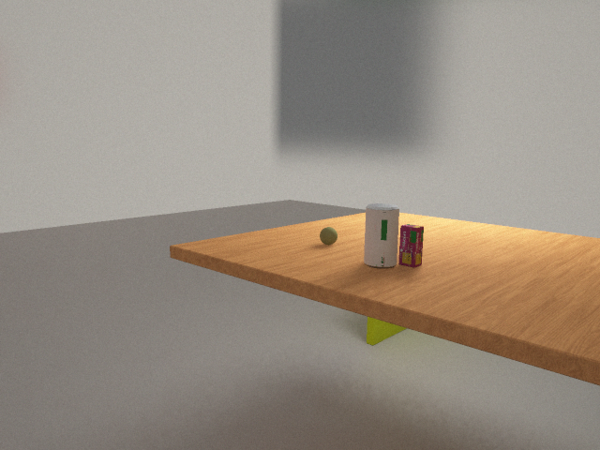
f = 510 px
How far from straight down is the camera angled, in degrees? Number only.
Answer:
80
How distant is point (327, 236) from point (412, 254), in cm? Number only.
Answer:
24.3
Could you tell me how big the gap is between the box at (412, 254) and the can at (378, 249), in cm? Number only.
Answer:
0.7
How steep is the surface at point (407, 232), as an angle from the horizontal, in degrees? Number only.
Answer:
90
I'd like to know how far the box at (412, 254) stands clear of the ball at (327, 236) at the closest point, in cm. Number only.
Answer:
20.1
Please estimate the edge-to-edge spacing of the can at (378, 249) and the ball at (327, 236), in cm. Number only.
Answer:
15.7
